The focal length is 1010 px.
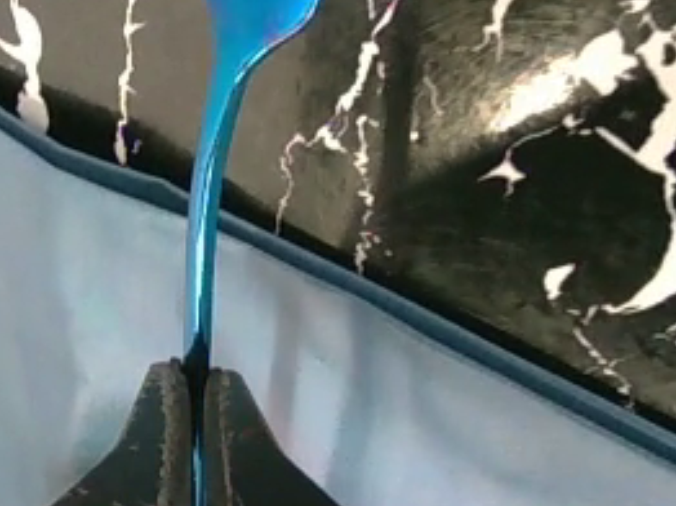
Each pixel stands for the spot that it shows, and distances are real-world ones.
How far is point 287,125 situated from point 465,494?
0.07 m

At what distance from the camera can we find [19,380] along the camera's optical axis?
0.748 feet

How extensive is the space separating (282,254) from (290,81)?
0.093 ft

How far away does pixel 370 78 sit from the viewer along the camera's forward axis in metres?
0.14

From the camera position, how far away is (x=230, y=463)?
10.4 centimetres

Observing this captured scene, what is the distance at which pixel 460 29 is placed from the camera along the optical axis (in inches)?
5.22

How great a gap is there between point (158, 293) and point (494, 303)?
0.07m

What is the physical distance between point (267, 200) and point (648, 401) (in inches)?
2.53

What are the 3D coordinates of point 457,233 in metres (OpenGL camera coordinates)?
(0.017, 0.003, -0.146)

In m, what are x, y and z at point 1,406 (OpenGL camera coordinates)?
(-0.082, -0.038, -0.239)

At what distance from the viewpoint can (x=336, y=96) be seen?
148 mm

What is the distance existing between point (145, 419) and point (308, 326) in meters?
0.05

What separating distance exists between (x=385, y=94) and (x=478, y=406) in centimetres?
4.8

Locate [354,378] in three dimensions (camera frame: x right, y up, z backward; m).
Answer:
(0.002, -0.020, -0.166)

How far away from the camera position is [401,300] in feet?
0.51

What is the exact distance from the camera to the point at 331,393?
170 millimetres

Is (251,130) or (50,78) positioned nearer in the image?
(251,130)

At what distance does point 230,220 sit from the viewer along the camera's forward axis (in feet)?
0.55

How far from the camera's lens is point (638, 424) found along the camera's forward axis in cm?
14.2

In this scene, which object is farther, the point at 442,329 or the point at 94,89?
the point at 94,89

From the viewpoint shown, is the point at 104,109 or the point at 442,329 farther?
the point at 104,109
